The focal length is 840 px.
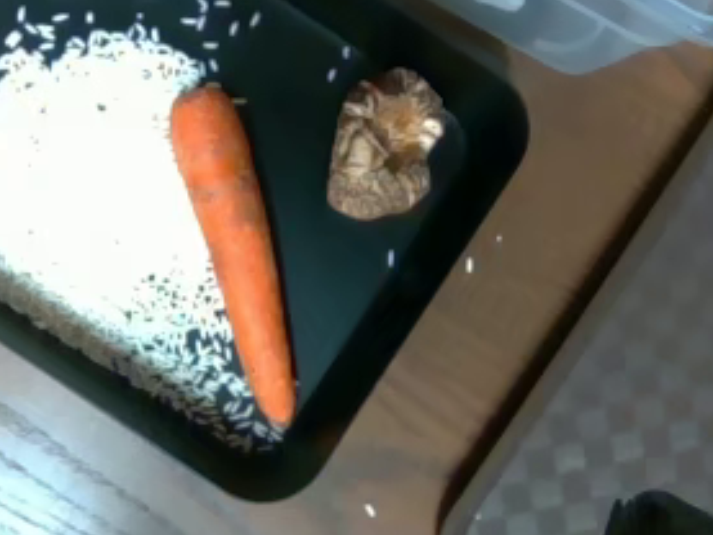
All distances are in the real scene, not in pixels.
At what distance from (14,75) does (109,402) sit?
140 mm

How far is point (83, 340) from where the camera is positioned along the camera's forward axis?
0.330 m

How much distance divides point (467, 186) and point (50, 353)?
183 mm

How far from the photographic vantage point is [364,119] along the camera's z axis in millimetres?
335

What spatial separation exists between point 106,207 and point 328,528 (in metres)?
0.162

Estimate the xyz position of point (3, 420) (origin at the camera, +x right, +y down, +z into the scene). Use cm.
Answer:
(-14.5, 6.3, 32.7)

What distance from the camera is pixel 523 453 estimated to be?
0.365 meters

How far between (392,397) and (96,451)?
0.410 feet

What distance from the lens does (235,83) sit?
34.5 centimetres

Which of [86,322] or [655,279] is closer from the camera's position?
[86,322]

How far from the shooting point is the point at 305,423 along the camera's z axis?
34.2 centimetres

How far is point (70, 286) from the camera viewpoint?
329mm

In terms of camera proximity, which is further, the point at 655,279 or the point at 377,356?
the point at 655,279

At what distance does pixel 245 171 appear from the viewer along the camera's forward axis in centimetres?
32.4

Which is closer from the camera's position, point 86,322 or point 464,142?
point 86,322

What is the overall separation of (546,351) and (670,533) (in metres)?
0.282

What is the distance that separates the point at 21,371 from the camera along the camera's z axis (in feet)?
1.079

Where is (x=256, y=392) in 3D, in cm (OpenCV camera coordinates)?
(-4.1, 4.9, 33.2)

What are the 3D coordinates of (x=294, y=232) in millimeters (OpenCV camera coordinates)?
(-27, -14, 347)

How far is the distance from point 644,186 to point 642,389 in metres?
0.086

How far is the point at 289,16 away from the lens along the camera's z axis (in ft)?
1.151
